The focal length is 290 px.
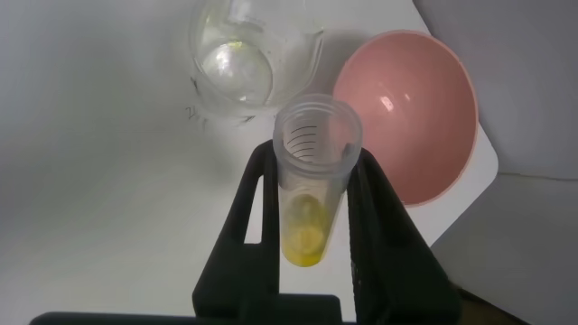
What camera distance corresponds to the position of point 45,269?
9.48 inches

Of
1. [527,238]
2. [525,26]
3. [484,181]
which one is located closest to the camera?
[525,26]

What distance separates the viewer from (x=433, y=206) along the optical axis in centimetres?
35.4

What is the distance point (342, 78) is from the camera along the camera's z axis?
0.751ft

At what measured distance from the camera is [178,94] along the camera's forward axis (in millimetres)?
262

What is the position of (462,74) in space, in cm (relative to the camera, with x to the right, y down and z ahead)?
(15.8, -8.2, 26.2)

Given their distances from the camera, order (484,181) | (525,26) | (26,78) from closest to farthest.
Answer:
(26,78), (525,26), (484,181)

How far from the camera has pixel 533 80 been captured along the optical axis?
28.3 cm

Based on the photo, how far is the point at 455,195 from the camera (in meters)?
0.363

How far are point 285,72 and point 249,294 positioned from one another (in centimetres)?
25.0

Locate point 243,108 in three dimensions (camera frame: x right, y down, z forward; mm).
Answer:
(-41, -54, 278)

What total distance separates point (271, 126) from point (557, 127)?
29.1 centimetres

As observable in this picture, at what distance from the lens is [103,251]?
25.3 centimetres

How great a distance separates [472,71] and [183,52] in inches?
12.13

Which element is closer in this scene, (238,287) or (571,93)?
(238,287)

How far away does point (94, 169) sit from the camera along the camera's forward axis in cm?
24.6

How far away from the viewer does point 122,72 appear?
0.813ft

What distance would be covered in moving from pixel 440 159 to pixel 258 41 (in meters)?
0.210

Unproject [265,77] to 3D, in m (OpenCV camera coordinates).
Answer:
(-0.020, -0.085, 0.281)

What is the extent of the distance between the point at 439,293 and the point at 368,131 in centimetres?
25.4

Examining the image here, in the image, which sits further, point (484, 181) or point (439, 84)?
point (484, 181)

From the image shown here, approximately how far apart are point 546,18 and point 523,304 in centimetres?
57.9

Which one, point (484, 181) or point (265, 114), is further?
point (484, 181)
